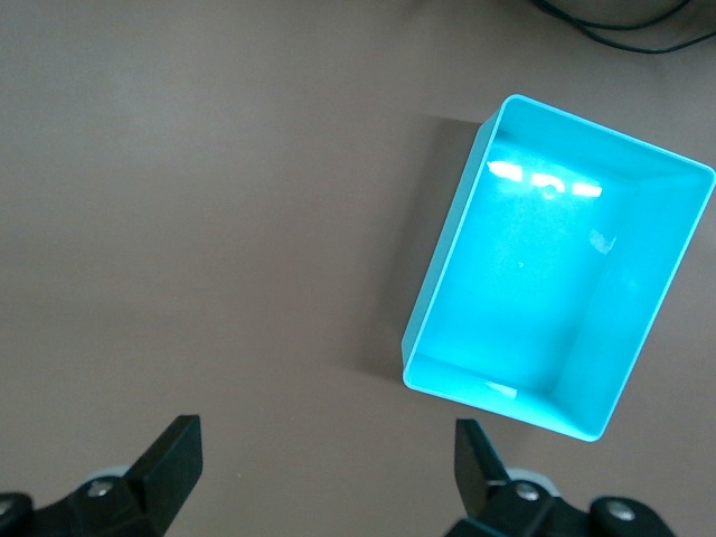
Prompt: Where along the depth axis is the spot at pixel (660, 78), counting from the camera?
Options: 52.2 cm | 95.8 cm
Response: 52.2 cm

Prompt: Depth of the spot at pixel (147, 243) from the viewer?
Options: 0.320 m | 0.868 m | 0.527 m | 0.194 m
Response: 0.527 m

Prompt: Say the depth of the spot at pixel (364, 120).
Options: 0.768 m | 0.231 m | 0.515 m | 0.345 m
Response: 0.515 m

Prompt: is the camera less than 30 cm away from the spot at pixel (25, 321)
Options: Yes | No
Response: No

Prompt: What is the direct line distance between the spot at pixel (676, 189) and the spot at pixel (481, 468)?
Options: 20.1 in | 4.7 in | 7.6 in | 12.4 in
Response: 20.1 in

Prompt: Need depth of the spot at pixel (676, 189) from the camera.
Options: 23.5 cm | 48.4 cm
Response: 48.4 cm

